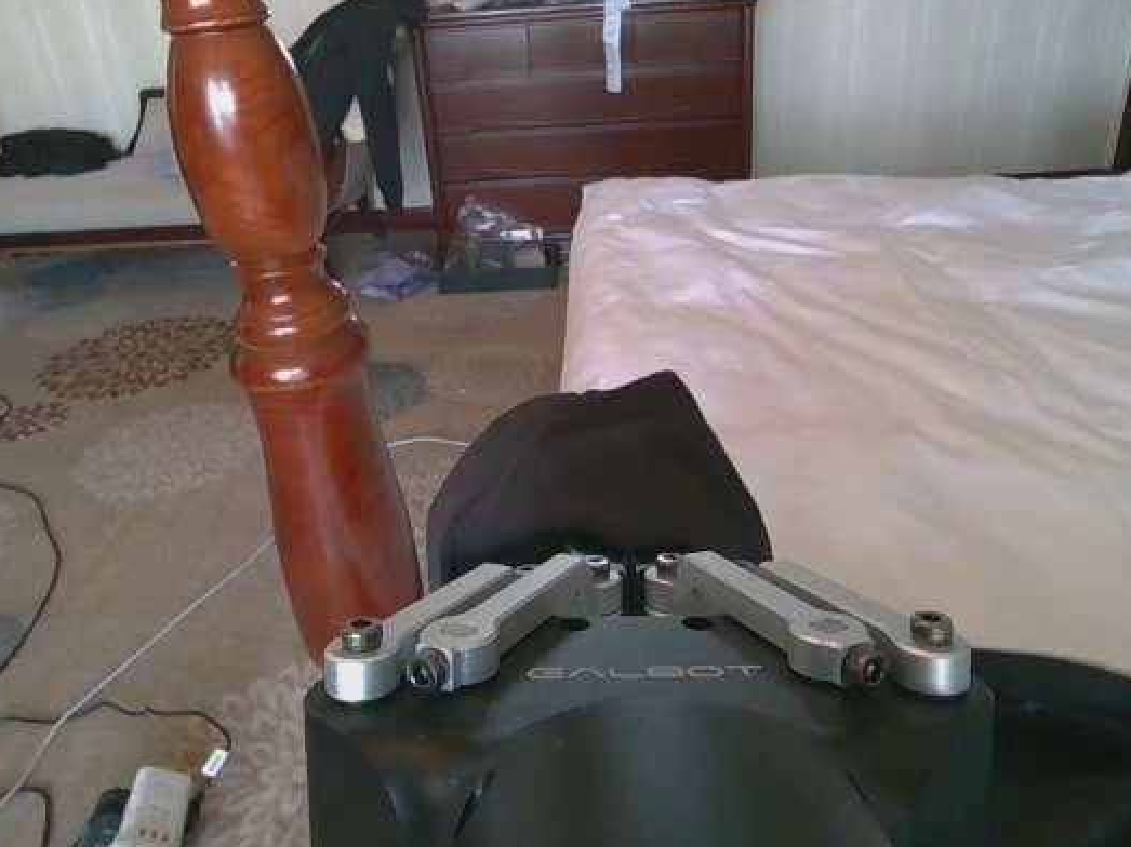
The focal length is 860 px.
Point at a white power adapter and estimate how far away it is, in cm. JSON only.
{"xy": [158, 807], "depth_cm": 110.8}
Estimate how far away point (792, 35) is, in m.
3.334
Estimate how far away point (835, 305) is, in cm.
107.9
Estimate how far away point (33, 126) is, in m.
3.522
